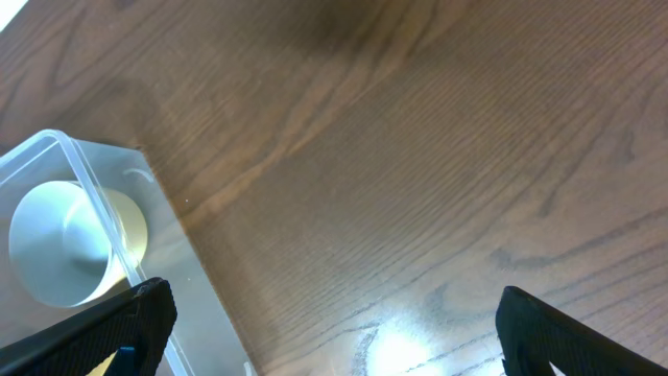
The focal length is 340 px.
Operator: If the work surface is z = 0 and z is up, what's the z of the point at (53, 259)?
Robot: 1.6 inches
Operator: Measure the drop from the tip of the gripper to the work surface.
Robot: 8.8 inches
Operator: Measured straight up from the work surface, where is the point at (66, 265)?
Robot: 1.4 inches
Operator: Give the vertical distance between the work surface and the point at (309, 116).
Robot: 0.0 inches
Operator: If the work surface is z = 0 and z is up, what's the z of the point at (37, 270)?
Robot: 2.2 inches
